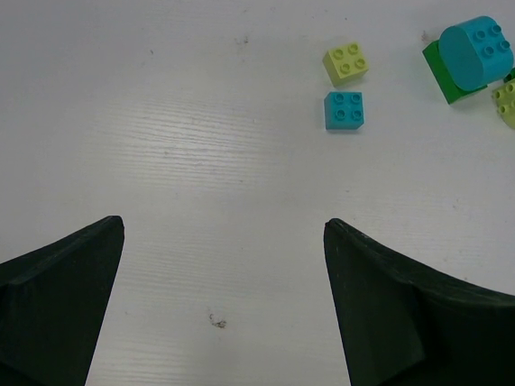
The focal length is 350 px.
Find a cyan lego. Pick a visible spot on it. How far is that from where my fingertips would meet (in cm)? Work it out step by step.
Where the fingertips would meet: at (220, 225), depth ~ 14.9 cm
Cyan lego: at (476, 53), depth ~ 30.3 cm
Ahead = object depth - fingertip depth = 30.3 - 14.9 = 15.4 cm
Right of the fingertips ~ 21.7 cm
Down from the fingertips ~ -13.1 cm
Total distance = sqrt(ahead**2 + right**2 + down**2) = sqrt(15.4**2 + 21.7**2 + (-13.1)**2) = 29.7 cm
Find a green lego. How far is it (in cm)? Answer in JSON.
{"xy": [452, 93], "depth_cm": 34.4}
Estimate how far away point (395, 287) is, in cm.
8.2
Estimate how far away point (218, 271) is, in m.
0.32
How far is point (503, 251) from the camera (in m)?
0.33
